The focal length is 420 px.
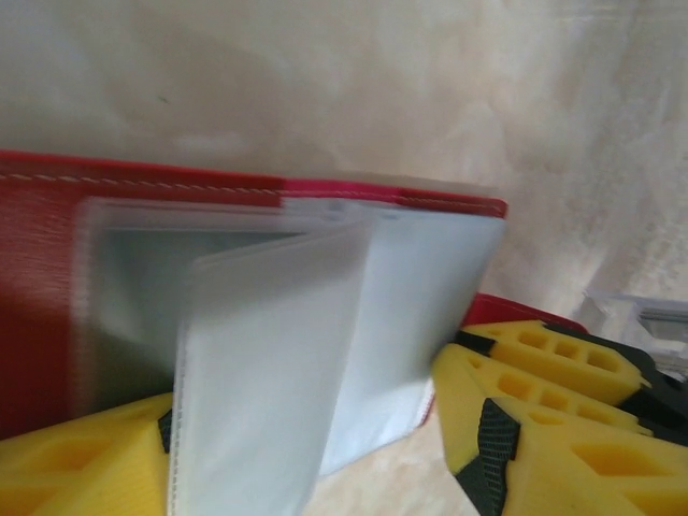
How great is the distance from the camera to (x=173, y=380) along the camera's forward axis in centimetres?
9.3

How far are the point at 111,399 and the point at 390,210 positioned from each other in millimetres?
79

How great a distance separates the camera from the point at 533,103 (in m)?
0.15

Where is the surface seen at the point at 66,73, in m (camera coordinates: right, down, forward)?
(-0.042, -0.029, 0.065)

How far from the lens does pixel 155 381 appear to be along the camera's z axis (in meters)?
0.09

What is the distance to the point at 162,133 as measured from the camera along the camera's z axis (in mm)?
78

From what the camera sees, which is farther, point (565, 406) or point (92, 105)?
point (565, 406)

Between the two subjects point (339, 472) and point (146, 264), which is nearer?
point (146, 264)

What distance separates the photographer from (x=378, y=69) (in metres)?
0.10

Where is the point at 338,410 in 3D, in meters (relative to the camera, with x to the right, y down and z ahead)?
(0.000, 0.047, 0.134)

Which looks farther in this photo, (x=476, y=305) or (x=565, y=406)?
(x=476, y=305)

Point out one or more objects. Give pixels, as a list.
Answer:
- loose clear pocket leaf [270,367]

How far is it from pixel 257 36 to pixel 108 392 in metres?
0.08

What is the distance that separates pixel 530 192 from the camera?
0.571 ft

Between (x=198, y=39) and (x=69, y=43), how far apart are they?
21mm

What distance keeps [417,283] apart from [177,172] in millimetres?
81

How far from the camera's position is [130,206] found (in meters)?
0.07

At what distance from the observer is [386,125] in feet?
0.36
